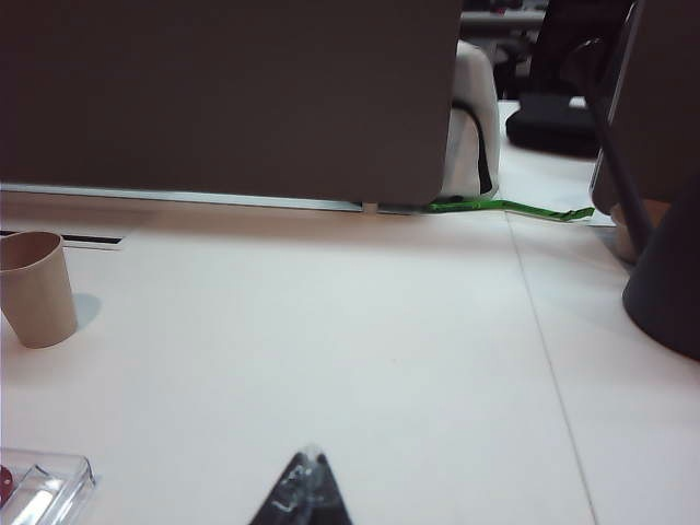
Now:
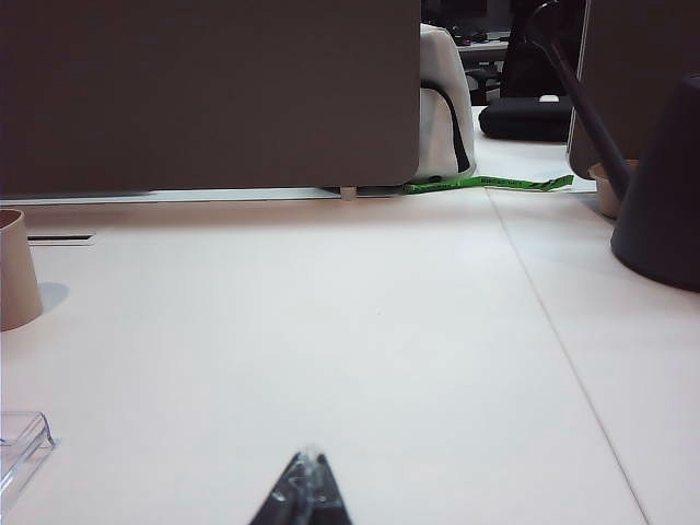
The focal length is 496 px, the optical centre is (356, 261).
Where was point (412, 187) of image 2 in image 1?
[433, 206]
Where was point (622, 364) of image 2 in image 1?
[619, 440]
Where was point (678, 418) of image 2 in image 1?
[663, 505]
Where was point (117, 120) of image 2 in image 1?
[148, 123]
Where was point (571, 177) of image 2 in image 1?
[592, 210]
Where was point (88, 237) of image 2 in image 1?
[117, 241]
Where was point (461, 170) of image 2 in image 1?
[482, 191]
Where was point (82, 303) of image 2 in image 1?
[114, 321]
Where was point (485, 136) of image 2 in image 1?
[511, 143]
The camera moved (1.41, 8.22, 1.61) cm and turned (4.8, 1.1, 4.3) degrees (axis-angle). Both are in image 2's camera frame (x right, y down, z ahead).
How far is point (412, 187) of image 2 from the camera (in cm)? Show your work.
Same point in image 1: (433, 206)
Lens distortion: small
Corrected for the turn = (433, 206) rotated by (-4.8, -1.1, -4.3) degrees = (420, 243)
Shift in y = 243 − 187 = 56 px
Pixels from centre = 243 − 261 = -18 px
Depth = (focal length × move down − pixels from centre × move ahead) / shift = (496 × 8.22 − (-18) × 1.61) / 56 = (4077.12 − (-28.98)) / 56 = 4106.1 / 56 = 73.3 cm
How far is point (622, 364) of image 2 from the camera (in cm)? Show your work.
Same point in image 1: (619, 440)
Lens distortion: small
Corrected for the turn = (619, 440) rotated by (-4.8, -1.1, -4.3) degrees = (630, 466)
Shift in y = 466 − 364 = 102 px
Pixels from centre = 466 − 261 = 205 px
Depth = (focal length × move down − pixels from centre × move ahead) / shift = (496 × 8.22 − 205 × 1.61) / 102 = (4077.12 − 330.05) / 102 = 3747.07 / 102 = 36.7 cm
